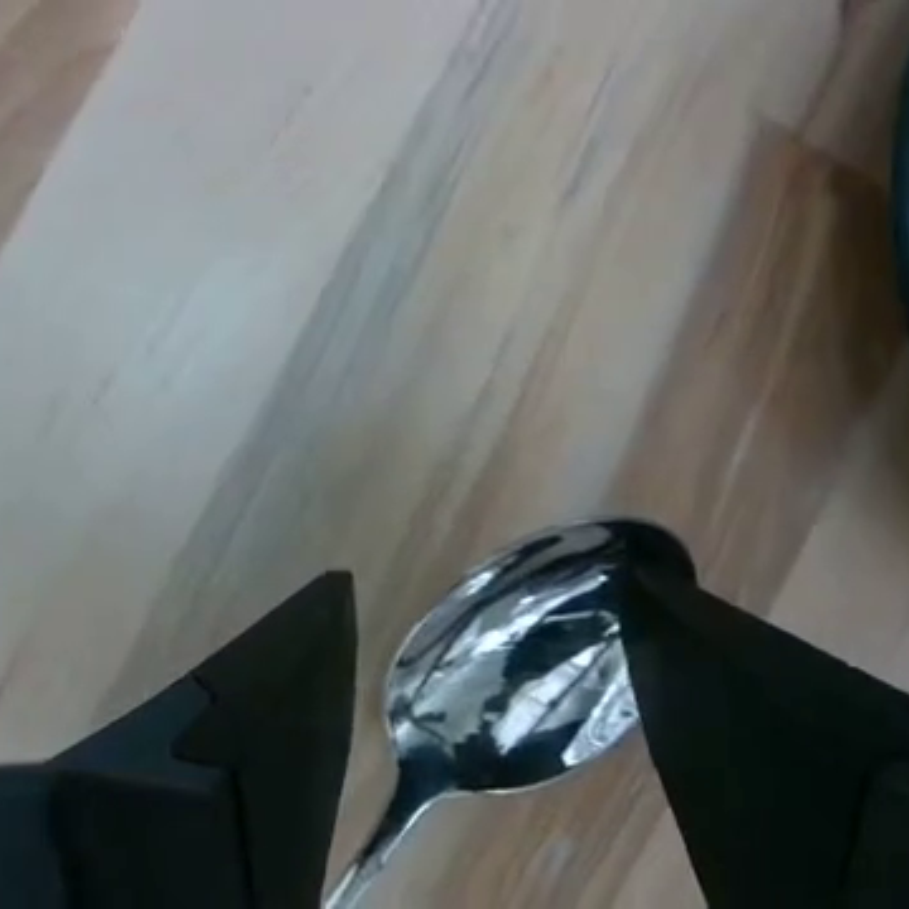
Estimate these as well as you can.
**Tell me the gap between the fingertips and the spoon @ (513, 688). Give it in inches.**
The spoon @ (513, 688) is 0.8in away.

